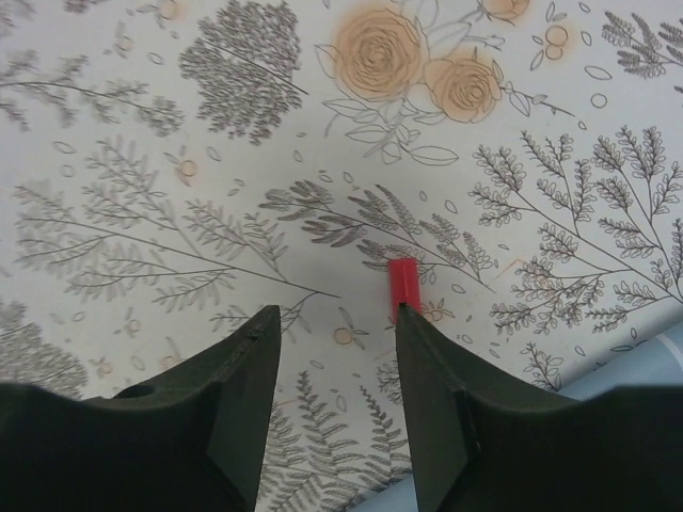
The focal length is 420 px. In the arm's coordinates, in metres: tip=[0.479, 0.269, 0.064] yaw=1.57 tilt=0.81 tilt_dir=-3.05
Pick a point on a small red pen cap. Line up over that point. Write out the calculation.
Small red pen cap: at (403, 280)
Where the gripper would land: (349, 294)
Error right in the image ≈ 0.025 m
Error up in the image ≈ 0.007 m
Image right, in the arm's axes = (cos(yaw), sin(yaw)) = (cos(1.57), sin(1.57)) = (0.001, 1.000)
Image up, in the arm's axes = (-sin(yaw), cos(yaw)) = (-1.000, 0.001)
Move = error right × image right + error up × image up = 0.025 × (0.001, 1.000) + 0.007 × (-1.000, 0.001) = (-0.007, 0.025) m
Target = tip + move = (0.479, 0.269) + (-0.007, 0.025) = (0.472, 0.294) m
Distance to move = √((-0.007)² + 0.025²) = 0.026 m
Lined up before the move (within 0.02 m)? 0.026 ≥ 0.02, so no
